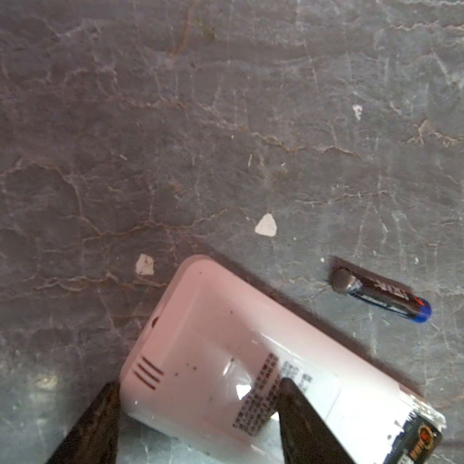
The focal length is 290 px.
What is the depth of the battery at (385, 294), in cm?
12.0
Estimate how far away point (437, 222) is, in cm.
13.0
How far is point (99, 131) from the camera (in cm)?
9.9
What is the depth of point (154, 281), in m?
0.104
